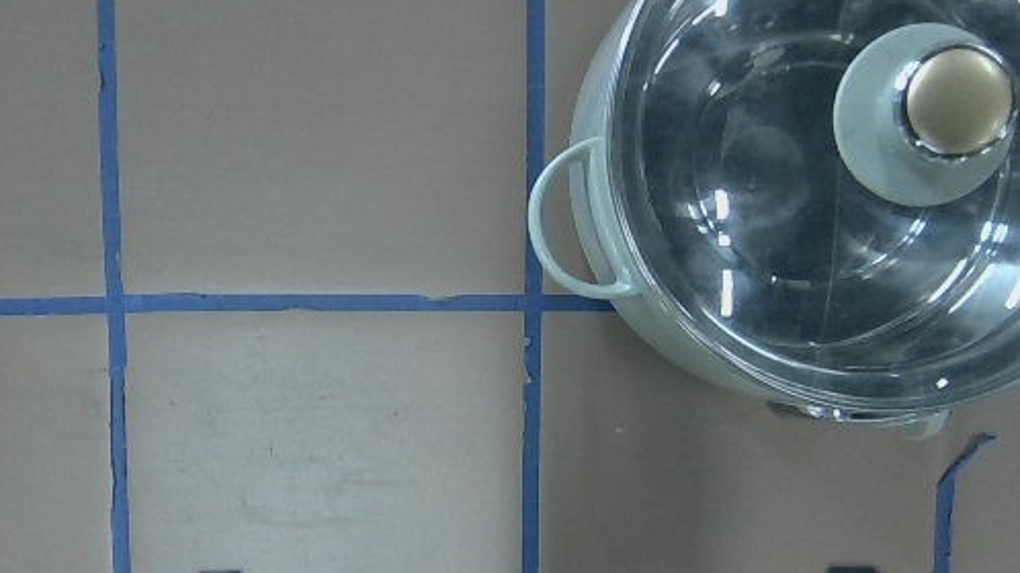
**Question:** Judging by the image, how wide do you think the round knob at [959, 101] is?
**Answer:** 3.8 centimeters

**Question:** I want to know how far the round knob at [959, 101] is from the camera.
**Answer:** 34.1 centimeters

